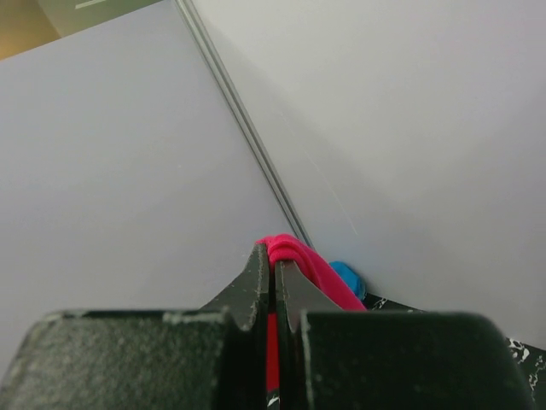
Could you work out the distance between the point at (344, 167) and the point at (449, 170), in inches? Just the number.

9.2

Could you estimate how far the point at (344, 167) is from the camera, in inches? Just the number.

29.4

Depth-wise, the point at (497, 45) or the point at (175, 161): which comes first?

point at (497, 45)

depth of the point at (241, 144)
[inches] Just the number.

36.8

